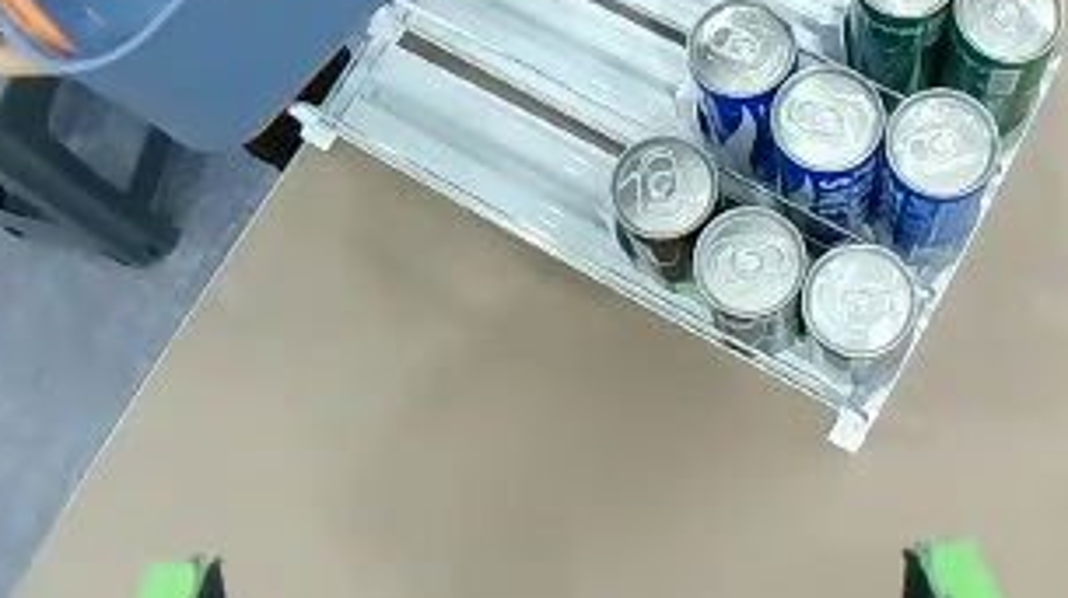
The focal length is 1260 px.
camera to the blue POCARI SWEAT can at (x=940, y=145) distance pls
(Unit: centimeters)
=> ~54.6 centimeters
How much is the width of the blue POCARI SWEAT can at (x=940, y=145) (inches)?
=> ~1.8 inches
